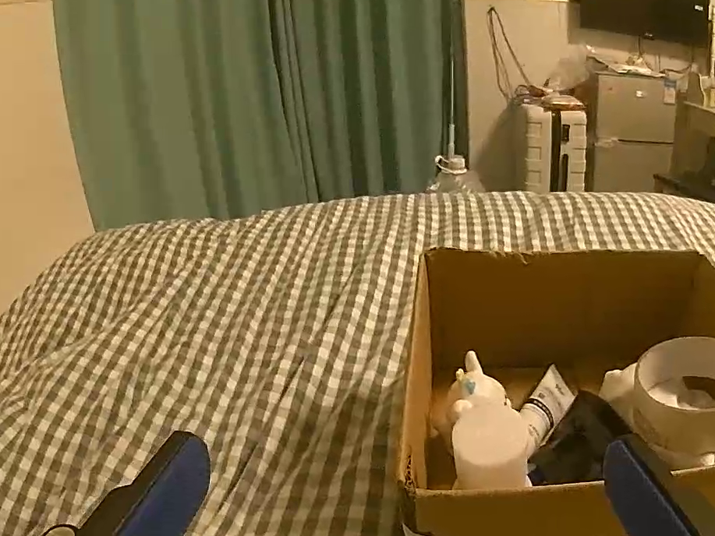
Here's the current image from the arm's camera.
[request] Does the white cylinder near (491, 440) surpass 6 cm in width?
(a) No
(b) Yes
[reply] (a)
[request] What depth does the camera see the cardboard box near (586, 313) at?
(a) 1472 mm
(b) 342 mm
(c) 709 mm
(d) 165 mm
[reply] (b)
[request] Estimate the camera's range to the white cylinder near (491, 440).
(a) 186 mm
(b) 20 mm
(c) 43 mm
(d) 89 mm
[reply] (a)
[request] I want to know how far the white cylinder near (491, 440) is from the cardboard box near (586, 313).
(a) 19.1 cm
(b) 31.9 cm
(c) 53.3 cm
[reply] (a)
